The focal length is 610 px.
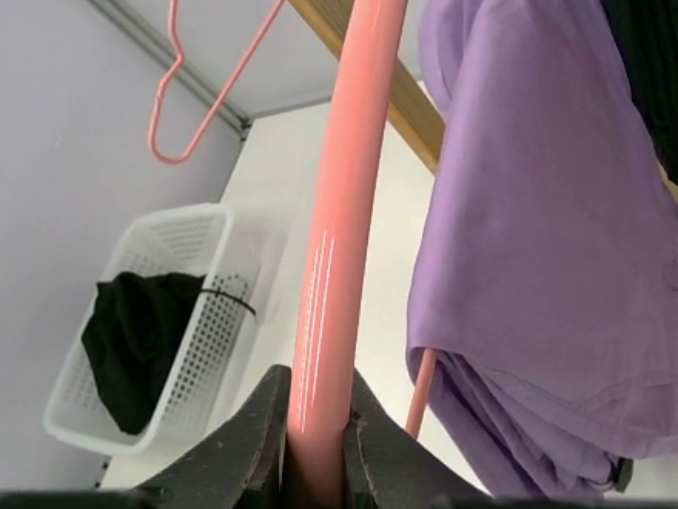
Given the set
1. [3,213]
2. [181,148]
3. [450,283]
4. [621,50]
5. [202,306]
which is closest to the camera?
[450,283]

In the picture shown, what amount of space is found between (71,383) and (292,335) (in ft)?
1.124

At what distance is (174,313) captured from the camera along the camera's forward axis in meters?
0.766

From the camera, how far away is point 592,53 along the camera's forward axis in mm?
277

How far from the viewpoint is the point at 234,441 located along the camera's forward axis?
0.091 metres

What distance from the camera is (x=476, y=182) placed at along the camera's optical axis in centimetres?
24.1

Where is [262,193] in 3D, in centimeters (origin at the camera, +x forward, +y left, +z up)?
(96.6, 12.1, 9.6)

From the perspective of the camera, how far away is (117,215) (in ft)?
3.195

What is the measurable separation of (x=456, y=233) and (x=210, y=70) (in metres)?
0.910

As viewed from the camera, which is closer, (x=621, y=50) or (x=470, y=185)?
(x=470, y=185)

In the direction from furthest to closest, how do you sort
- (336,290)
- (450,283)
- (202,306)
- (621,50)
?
(202,306) > (621,50) > (450,283) > (336,290)

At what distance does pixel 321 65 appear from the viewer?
3.125 feet

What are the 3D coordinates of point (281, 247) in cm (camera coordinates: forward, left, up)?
(87.3, 8.3, 0.9)

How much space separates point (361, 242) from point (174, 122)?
3.355 ft

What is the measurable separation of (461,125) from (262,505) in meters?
0.206

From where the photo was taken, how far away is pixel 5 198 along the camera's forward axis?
0.844 meters

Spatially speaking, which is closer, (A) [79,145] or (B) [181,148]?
(A) [79,145]

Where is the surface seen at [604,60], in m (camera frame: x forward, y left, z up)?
(0.280, -0.121, 0.088)

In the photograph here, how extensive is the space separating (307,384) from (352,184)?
35 millimetres

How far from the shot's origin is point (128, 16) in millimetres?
972

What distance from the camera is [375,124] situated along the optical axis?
0.110 metres

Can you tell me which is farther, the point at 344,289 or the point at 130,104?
the point at 130,104

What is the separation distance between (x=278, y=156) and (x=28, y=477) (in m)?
0.616
